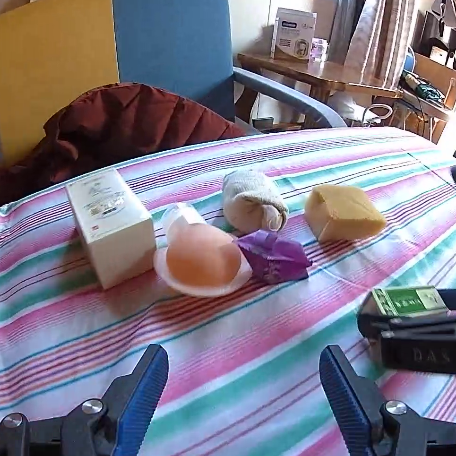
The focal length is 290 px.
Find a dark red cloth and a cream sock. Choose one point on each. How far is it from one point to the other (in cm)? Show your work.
Dark red cloth: at (116, 123), depth ≈ 43.0 cm
Cream sock: at (253, 202), depth ≈ 24.4 cm
Difference in the image plane ≈ 30.7 cm
Depth difference = 43.0 − 24.4 = 18.6 cm
Distance = √(difference in the image plane² + depth difference²) = √(30.7² + 18.6²) = 35.9 cm
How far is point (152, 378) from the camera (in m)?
0.10
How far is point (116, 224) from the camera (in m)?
0.19
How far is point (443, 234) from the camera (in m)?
0.31
